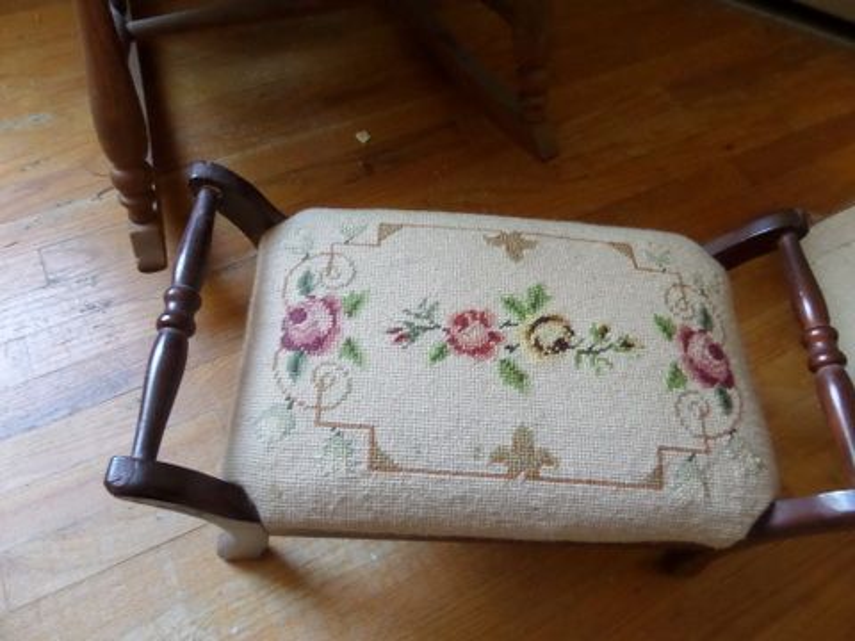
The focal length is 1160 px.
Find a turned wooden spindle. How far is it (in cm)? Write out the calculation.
Position in the image: (175, 328)
Edges: (143, 456), (207, 186)
Apparent size = √((207 − 143)² + (456 − 186)²) = 277 px
Physical size ≈ 21.9 cm
Distance = focal length × physical size ÷ apparent size = 1160 × 21.9 ÷ 277 = 91.7 cm
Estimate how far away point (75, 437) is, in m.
1.169
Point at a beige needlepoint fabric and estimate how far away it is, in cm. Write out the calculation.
Position in the image: (497, 385)
Edges: (246, 358), (759, 412)
Apparent size = √((759 − 246)² + (412 − 358)²) = 516 px
Physical size ≈ 40.2 cm
Distance = focal length × physical size ÷ apparent size = 1160 × 40.2 ÷ 516 = 90.4 cm
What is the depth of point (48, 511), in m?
1.127
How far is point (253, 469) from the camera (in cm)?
87.8
